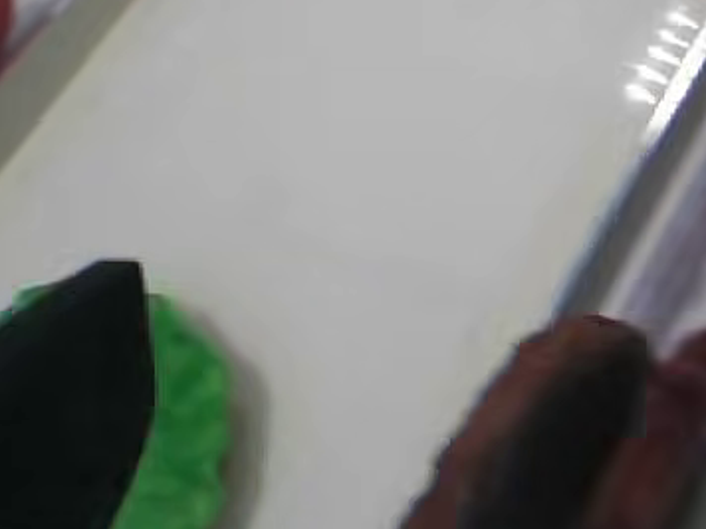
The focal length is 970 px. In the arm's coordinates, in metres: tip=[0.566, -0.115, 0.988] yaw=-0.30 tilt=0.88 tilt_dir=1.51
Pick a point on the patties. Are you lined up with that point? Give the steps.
Patties: at (586, 480)
Spot straight below the gripper: (591, 453)
Gap right in the image ~ -0.002 m
Gap up in the image ~ -0.006 m
Image right, in the arm's axes = (cos(yaw), sin(yaw)) = (cos(-0.30), sin(-0.30)) = (0.955, -0.296)
Image up, in the arm's axes = (-sin(yaw), cos(yaw)) = (0.296, 0.955)
Move = gap right * image right + gap up * image up = -0.002 * (0.955, -0.296) + (-0.006) * (0.296, 0.955) = (-0.004, -0.005) m
New position = tip + move = (0.566, -0.115) + (-0.004, -0.005) = (0.562, -0.120) m
Distance to move = sqrt((-0.004)**2 + (-0.005)**2) = 0.006 m
Lined up (within 0.02 m)? 0.006 < 0.02, so yes
